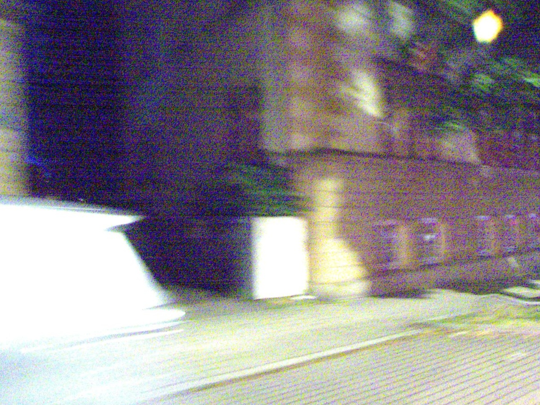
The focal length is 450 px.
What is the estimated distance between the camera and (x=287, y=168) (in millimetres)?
8467

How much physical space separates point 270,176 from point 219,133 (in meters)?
3.09

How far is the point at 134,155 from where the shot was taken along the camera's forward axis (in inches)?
607

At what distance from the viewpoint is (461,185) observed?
10.7m

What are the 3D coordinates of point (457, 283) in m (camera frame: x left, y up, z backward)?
(-4.42, -1.84, -10.33)

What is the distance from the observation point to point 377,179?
29.1 ft

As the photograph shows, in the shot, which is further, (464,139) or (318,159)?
(464,139)

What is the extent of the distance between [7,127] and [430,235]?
333 inches

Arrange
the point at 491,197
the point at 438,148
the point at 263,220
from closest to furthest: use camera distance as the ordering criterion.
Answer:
the point at 263,220
the point at 438,148
the point at 491,197

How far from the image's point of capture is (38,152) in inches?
972

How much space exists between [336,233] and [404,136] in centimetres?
276

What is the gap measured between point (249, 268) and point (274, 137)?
8.53ft

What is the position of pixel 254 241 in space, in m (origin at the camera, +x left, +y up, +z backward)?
(0.27, -0.67, -7.86)

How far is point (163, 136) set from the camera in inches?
531

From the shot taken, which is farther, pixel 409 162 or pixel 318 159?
pixel 409 162

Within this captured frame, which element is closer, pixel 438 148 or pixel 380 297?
pixel 380 297

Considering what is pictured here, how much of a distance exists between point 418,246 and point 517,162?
5.54 m

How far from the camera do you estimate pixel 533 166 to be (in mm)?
13068

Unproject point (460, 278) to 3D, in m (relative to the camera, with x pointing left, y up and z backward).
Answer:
(-4.57, -1.75, -10.54)

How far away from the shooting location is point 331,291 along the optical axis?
797 cm

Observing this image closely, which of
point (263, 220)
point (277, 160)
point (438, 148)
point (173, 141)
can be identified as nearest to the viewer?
point (263, 220)

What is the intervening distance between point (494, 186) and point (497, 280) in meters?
2.39

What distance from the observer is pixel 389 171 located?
9.12 meters
